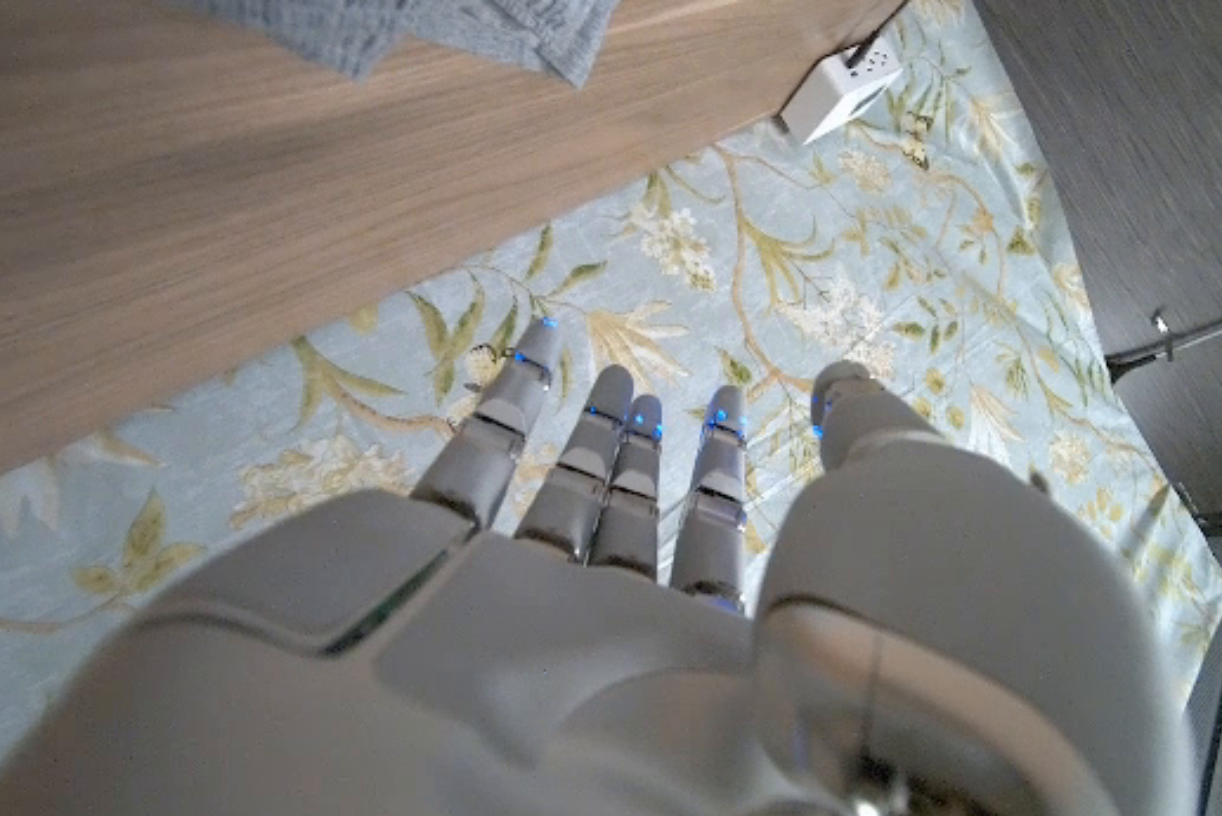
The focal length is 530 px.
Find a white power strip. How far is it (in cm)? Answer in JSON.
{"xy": [837, 93], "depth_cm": 56.5}
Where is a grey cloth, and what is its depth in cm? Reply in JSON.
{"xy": [533, 34], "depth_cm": 26.3}
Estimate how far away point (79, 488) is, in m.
0.291
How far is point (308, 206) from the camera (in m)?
0.263
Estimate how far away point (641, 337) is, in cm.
46.4
